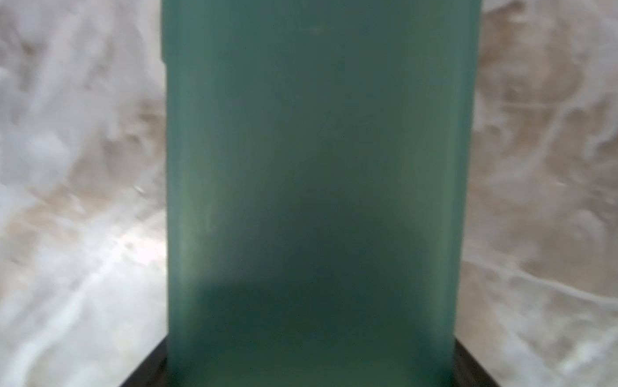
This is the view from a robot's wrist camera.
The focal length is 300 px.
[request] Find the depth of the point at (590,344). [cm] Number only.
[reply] 11.1
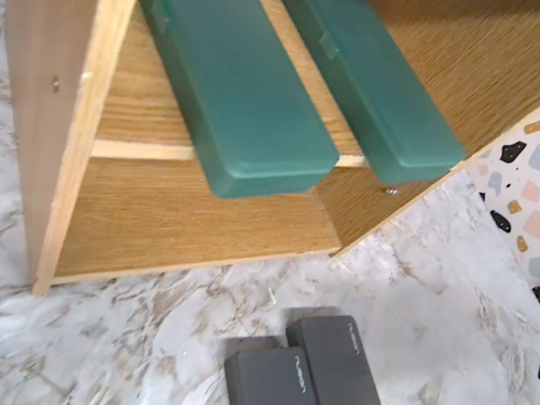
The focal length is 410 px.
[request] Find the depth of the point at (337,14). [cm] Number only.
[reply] 30.8
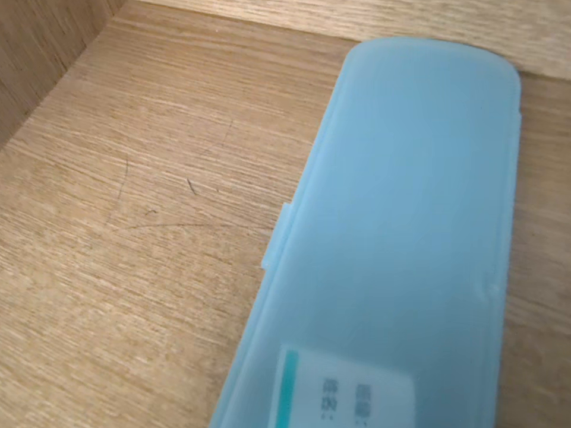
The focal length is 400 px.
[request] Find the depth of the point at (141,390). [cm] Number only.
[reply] 13.2
